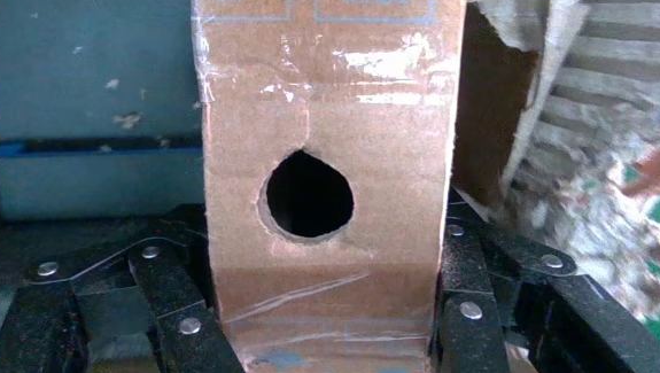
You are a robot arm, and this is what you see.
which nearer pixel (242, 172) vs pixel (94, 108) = Pixel (242, 172).
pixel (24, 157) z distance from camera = 11.9 inches.
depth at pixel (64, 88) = 12.1 inches.
